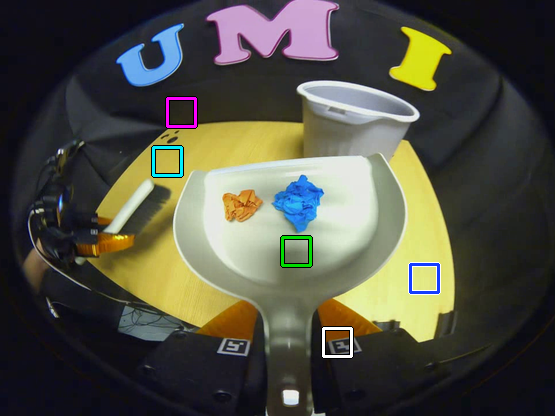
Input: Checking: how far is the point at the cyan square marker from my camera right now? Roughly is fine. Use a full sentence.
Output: In camera coordinates, the point at the cyan square marker has a depth of 16 inches.
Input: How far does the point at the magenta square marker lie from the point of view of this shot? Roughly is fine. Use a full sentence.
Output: The distance between the lens and the point at the magenta square marker is 18 inches.
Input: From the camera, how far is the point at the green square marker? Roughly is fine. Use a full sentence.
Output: From where the picture was taken, the point at the green square marker is about 6 inches away.
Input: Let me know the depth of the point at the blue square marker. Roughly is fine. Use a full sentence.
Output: The point at the blue square marker is at a depth of 9 inches.
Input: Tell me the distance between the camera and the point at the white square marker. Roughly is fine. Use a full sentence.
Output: The z-distance from the camera to the point at the white square marker is 2 inches.
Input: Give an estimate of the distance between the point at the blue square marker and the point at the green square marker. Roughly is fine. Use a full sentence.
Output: The point at the blue square marker and the point at the green square marker are 10 inches apart.
